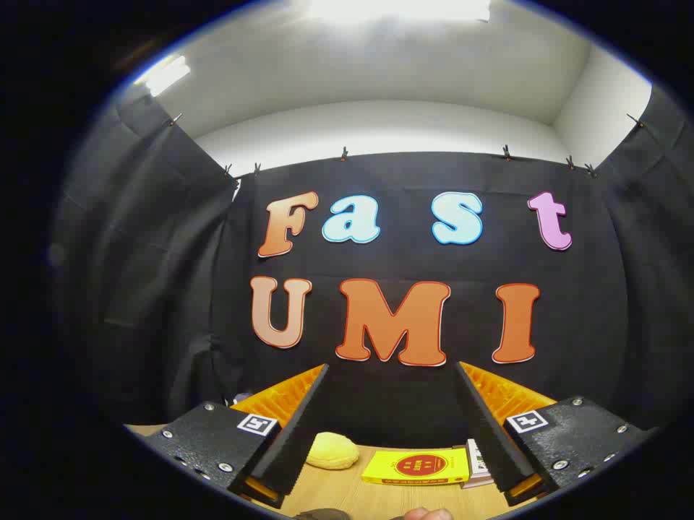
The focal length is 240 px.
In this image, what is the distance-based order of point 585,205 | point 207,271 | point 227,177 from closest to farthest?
point 585,205, point 207,271, point 227,177

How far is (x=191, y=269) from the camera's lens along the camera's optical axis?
1.099 metres

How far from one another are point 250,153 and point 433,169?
201.6cm

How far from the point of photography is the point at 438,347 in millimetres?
666

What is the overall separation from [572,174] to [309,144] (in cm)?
203.9

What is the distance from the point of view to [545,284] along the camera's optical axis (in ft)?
1.960

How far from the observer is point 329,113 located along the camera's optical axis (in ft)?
6.914

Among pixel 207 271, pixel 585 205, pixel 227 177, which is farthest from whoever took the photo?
pixel 227 177

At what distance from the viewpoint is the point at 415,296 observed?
0.753m

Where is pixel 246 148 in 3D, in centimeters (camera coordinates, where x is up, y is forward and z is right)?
(139.0, 218.0, -117.8)

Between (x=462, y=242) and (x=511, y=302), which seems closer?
(x=511, y=302)

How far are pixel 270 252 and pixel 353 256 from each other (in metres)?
0.412

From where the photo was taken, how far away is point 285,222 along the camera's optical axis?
109.3 centimetres

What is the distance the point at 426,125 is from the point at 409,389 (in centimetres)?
226.6

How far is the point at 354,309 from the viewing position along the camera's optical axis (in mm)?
814

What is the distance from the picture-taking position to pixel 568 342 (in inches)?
19.31

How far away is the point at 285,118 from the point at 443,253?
8.694ft

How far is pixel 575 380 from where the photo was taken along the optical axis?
0.420 metres

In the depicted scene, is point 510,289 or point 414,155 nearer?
point 510,289

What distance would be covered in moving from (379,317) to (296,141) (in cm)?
205.9

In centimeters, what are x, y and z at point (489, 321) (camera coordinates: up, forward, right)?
(-22.6, 63.5, 45.0)

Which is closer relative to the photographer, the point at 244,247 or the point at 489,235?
the point at 489,235

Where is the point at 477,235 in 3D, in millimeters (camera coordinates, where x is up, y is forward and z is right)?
(108, 749, 459)
